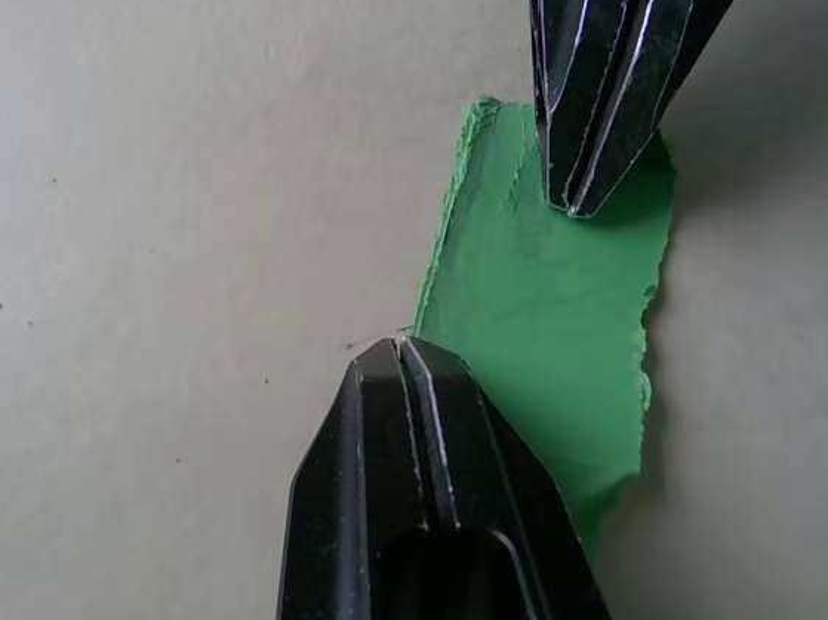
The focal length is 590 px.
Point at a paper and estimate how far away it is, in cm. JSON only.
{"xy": [536, 293], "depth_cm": 10.5}
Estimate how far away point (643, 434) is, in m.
0.094
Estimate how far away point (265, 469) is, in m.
0.099
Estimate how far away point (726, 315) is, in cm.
10.1
